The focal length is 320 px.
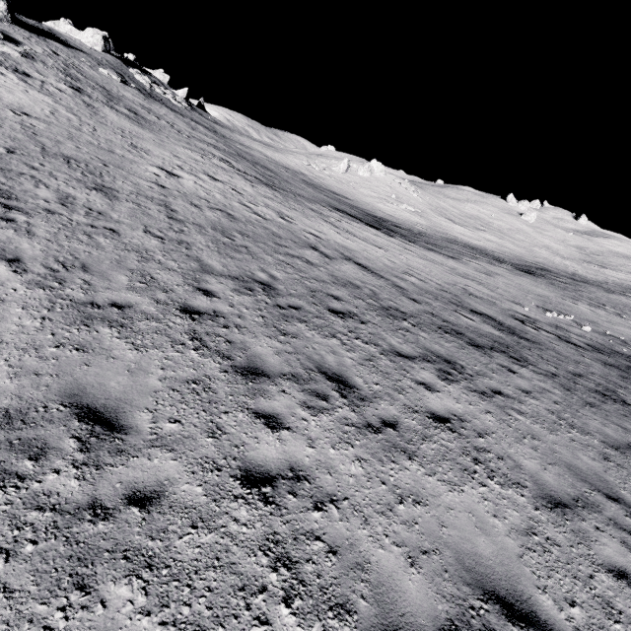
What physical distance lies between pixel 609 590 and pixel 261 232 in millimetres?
13561

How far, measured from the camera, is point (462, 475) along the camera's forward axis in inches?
213

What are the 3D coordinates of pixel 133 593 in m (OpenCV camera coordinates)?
(-1.67, 2.55, 2.90)

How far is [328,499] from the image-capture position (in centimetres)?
428

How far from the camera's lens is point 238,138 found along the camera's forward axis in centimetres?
4900

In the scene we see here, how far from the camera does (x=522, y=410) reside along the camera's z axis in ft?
26.0

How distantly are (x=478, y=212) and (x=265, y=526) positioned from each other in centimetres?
7934

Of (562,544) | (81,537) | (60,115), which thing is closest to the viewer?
(81,537)

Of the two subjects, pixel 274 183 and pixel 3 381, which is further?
pixel 274 183

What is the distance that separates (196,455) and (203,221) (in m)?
10.3

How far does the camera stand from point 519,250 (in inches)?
2064

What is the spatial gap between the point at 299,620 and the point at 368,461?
228 centimetres

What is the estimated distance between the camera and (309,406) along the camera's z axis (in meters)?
5.67

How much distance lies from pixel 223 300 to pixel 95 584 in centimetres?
575

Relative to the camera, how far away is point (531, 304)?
1978 cm

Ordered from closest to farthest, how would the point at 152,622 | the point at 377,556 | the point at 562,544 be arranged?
the point at 152,622 < the point at 377,556 < the point at 562,544

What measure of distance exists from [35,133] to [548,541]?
2192 centimetres

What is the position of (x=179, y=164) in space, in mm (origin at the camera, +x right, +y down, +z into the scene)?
(-8204, -9159, 19094)

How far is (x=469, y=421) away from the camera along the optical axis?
6.83 m

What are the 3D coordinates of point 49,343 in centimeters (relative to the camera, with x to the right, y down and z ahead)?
(-425, 45, 505)

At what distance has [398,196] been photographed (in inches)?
2111

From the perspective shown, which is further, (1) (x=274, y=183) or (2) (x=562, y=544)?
(1) (x=274, y=183)
